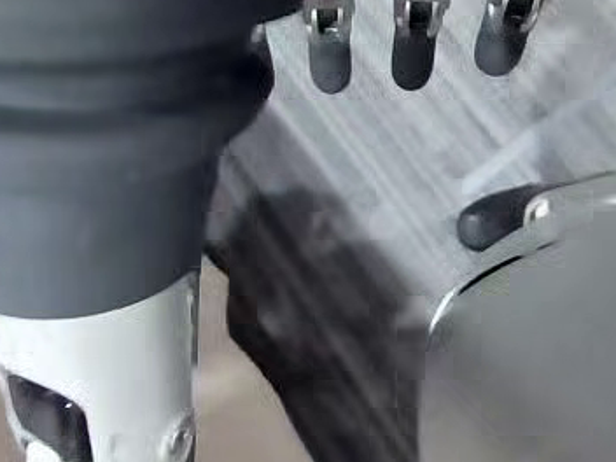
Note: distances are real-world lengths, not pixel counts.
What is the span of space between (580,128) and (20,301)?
0.64 meters

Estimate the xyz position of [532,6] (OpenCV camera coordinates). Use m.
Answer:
(0.071, -0.071, 0.158)

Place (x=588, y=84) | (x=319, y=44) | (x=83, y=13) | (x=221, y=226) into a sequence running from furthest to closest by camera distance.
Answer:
1. (x=221, y=226)
2. (x=588, y=84)
3. (x=319, y=44)
4. (x=83, y=13)

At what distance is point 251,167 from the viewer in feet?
2.44

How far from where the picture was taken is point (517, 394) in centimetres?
15.1

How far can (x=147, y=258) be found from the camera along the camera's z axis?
6.5cm

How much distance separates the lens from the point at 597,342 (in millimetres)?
147

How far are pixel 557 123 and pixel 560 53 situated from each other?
8.5 cm

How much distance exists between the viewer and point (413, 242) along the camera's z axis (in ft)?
2.15

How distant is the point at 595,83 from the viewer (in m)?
0.58

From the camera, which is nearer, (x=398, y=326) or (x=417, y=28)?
(x=417, y=28)

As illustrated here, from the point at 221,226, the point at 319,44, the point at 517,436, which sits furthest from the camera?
the point at 221,226

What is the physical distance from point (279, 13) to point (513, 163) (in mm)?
609

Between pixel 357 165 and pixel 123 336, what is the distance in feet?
2.08

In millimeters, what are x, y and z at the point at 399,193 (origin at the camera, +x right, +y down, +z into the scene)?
(118, -48, 664)

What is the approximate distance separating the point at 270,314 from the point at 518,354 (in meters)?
0.57

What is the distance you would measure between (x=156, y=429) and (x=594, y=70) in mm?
653

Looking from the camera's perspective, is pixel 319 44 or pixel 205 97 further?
pixel 319 44

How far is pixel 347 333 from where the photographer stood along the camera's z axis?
67.1 cm

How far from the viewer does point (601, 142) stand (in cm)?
57.7

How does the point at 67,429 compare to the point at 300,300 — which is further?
the point at 300,300

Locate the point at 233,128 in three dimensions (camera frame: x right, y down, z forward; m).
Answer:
(-0.009, -0.012, 0.063)

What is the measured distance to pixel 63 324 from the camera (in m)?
0.07
